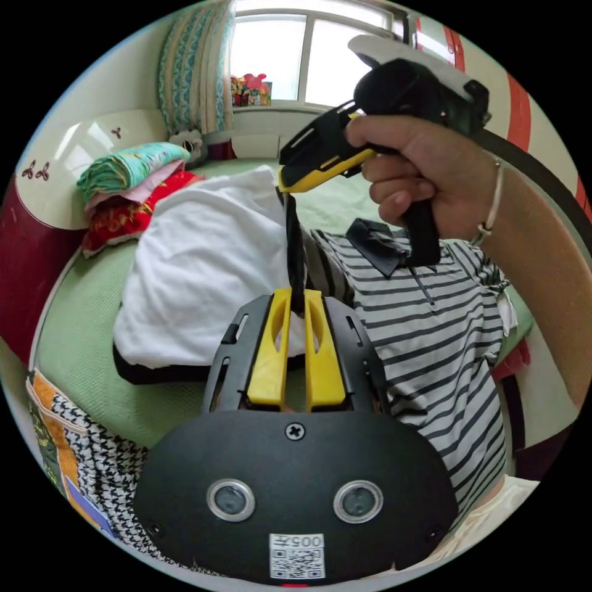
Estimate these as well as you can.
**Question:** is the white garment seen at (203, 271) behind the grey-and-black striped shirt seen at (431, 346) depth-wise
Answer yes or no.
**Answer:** no

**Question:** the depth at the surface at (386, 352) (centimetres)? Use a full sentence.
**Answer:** From the viewpoint of this photo, the surface at (386, 352) is 29.1 cm away.

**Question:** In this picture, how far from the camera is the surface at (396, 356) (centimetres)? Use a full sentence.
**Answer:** The camera sees the surface at (396, 356) at a depth of 28.7 cm.

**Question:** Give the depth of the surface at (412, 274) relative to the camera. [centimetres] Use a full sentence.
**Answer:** The z-distance from the camera to the surface at (412, 274) is 42.4 cm.

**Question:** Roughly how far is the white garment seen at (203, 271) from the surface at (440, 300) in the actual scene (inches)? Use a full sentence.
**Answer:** The Euclidean distance from the white garment seen at (203, 271) to the surface at (440, 300) measures 21.4 in.

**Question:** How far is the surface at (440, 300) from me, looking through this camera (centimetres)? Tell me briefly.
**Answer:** The depth of the surface at (440, 300) is 37.7 cm.

